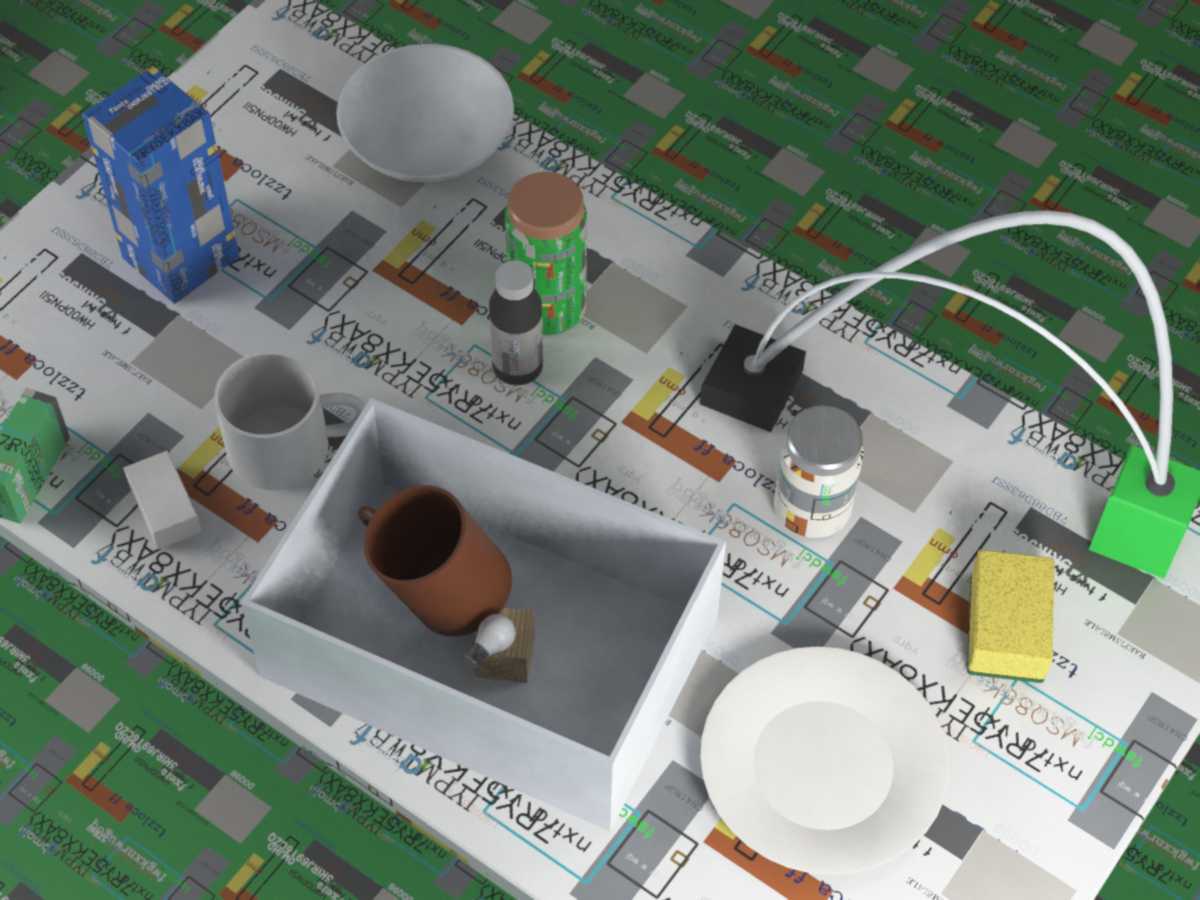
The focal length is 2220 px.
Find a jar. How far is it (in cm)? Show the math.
Location: (818, 471)
Endpoints: (779, 465), (857, 478)
Span in the image = √((857 − 779)² + (478 − 465)²) = 79 px
Physical span ≈ 6.1 cm
Distance = focal length × physical span / span in the image = 2220 × 6.1 / 79 = 171.4 cm
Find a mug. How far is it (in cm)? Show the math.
Location: (273, 409)
Endpoints: (238, 476), (308, 367)
Span in the image = √((308 − 238)² + (476 − 367)²) = 130 px
Physical span ≈ 10.7 cm
Distance = focal length × physical span / span in the image = 2220 × 10.7 / 130 = 182.7 cm
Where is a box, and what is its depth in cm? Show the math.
Location: (163, 183)
Endpoints: (106, 201), (221, 169)
Span in the image = √((221 − 106)² + (201 − 169)²) = 119 px
Physical span ≈ 10.5 cm
Distance = focal length × physical span / span in the image = 2220 × 10.5 / 119 = 195.9 cm
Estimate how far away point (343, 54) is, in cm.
207.4
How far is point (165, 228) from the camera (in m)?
1.84
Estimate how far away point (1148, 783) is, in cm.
168.5
